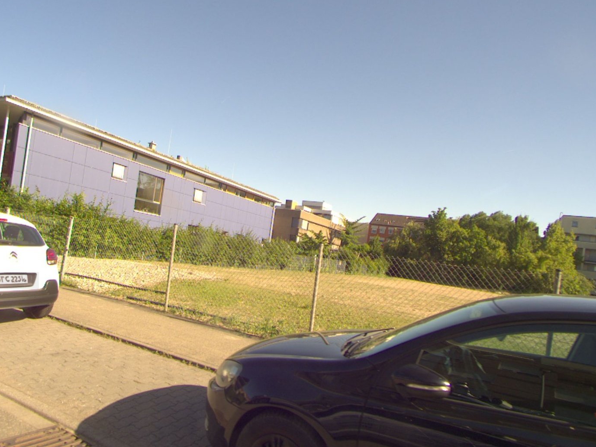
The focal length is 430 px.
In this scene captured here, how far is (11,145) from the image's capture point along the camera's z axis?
25345mm

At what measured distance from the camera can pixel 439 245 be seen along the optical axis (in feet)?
195

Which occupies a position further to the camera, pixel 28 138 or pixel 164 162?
pixel 164 162

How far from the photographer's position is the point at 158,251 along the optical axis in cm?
1884

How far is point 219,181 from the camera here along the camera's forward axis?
38.4m

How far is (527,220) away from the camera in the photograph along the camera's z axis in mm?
57408

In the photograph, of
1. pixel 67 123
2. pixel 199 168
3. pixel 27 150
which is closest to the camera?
pixel 27 150

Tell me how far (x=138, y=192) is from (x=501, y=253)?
4331 centimetres

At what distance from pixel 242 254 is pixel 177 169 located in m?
12.0

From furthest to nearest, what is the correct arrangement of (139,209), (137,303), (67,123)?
(139,209) → (67,123) → (137,303)

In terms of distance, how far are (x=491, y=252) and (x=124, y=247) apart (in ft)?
163

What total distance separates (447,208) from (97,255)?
5357 centimetres

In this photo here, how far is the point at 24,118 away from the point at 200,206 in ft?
53.0

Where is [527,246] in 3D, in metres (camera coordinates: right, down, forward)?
(33.70, 3.46, 66.93)

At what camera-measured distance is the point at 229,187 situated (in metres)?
40.4

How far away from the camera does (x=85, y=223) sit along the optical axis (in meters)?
15.0

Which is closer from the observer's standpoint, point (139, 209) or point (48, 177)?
point (48, 177)

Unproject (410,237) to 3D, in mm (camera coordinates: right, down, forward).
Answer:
(15960, 2015, 63494)

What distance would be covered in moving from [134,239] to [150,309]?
10.6m

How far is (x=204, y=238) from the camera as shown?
70.8ft

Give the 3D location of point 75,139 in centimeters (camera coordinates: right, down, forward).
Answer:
(-1432, -521, 2652)

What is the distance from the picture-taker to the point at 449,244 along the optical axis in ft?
188

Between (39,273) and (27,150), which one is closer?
(39,273)
